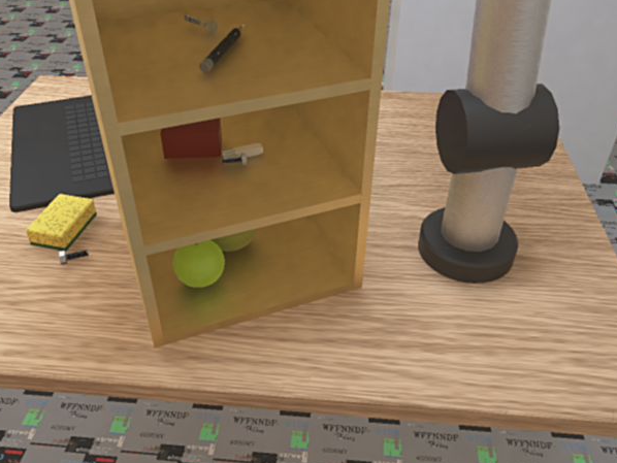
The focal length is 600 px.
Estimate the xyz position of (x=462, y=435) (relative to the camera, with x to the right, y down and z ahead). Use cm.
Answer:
(39.7, 52.6, 155.7)

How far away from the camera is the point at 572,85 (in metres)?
2.159

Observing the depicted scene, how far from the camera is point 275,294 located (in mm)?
749

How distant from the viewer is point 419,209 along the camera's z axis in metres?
0.906

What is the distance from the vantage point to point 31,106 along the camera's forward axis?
1116mm

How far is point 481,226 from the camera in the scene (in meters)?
0.755

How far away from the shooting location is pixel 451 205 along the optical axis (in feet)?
2.510

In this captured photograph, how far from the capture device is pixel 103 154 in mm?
991

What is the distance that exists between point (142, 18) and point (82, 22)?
272 mm

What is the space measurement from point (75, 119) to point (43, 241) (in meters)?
0.347

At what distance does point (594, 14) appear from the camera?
199.5 cm

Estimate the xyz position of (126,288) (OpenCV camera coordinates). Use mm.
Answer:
(-236, 73, 772)

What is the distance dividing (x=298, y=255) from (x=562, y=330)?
34.1cm

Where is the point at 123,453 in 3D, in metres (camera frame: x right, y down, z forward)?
(-0.464, 0.556, 1.505)

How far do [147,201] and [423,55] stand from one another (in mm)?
1692

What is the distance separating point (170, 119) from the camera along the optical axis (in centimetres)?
52.9

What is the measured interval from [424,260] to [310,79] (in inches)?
13.18
